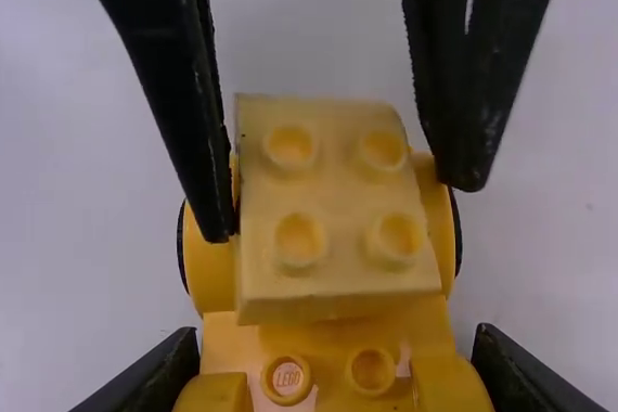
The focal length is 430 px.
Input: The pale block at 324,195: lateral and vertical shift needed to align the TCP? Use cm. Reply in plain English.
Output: Just 0.2 cm left and 4.0 cm up.
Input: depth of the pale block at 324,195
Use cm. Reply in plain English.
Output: Estimated at 7.4 cm.
